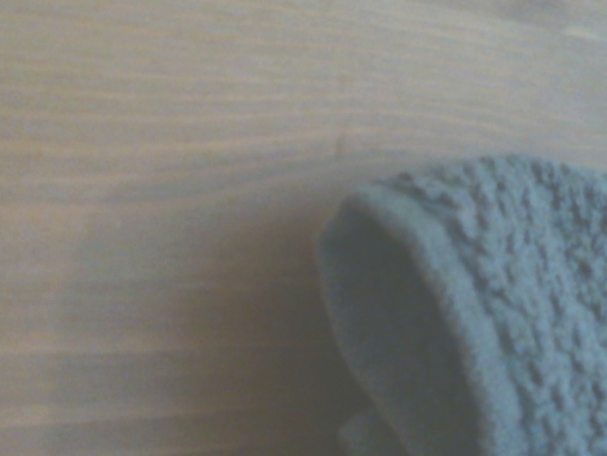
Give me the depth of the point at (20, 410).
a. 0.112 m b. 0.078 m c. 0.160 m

a

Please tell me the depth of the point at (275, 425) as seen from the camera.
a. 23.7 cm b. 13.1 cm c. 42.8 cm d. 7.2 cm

b

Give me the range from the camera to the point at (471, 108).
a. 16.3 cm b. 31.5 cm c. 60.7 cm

a

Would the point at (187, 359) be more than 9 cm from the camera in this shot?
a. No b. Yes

b

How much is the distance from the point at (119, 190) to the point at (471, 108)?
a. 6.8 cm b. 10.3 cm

a

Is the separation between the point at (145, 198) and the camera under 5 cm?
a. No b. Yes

a

